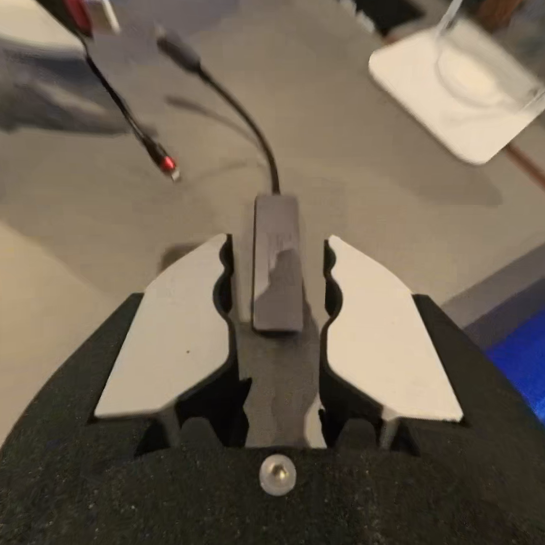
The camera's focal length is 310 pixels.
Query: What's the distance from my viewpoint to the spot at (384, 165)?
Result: 0.277 m
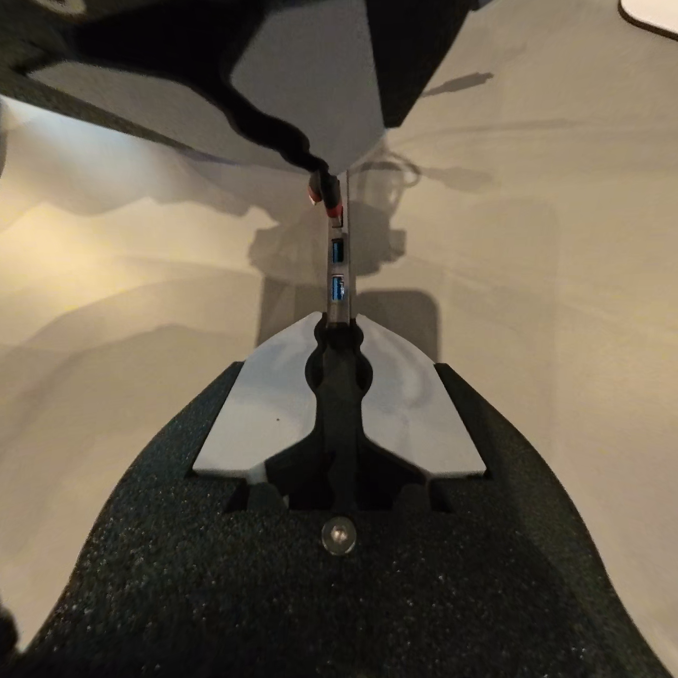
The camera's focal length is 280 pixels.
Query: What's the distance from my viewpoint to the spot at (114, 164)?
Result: 0.231 m
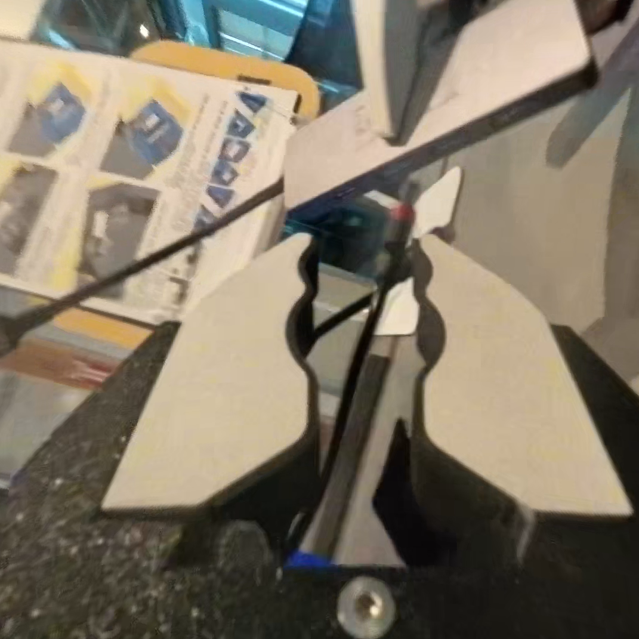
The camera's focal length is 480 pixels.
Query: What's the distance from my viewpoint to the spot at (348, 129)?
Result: 0.152 m
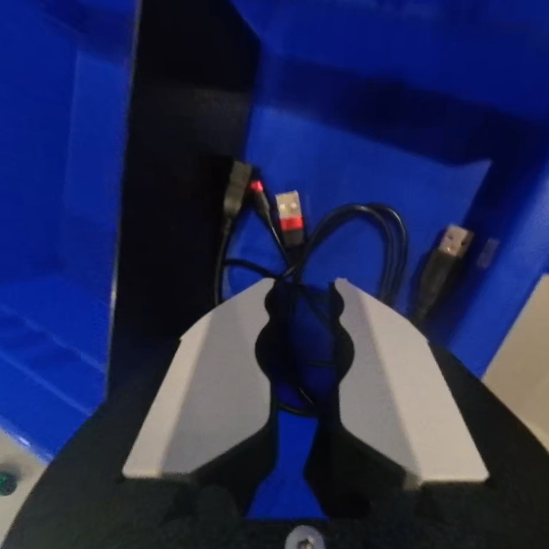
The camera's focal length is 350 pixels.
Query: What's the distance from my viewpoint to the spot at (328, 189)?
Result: 0.185 m
